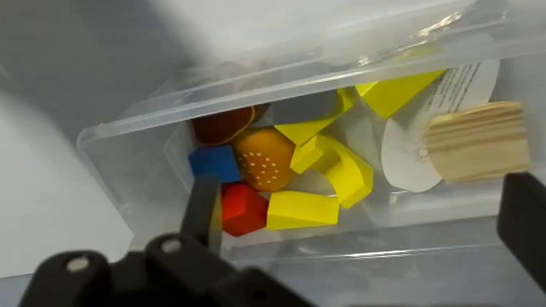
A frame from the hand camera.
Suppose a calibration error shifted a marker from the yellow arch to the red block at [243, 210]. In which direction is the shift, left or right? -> Left.
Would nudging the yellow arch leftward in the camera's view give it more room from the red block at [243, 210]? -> No.
